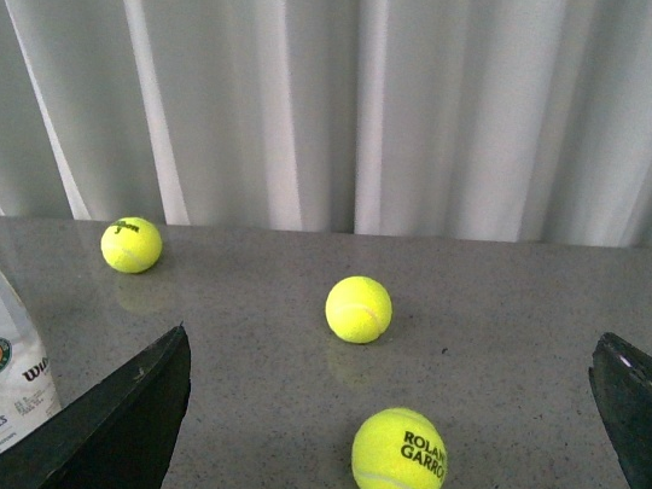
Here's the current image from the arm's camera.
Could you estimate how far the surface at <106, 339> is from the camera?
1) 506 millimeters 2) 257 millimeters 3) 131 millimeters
1
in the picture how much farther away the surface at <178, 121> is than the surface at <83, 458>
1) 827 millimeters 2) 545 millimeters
2
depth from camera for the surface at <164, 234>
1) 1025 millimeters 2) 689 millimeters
2
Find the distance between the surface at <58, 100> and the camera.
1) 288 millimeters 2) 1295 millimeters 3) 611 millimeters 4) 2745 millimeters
3
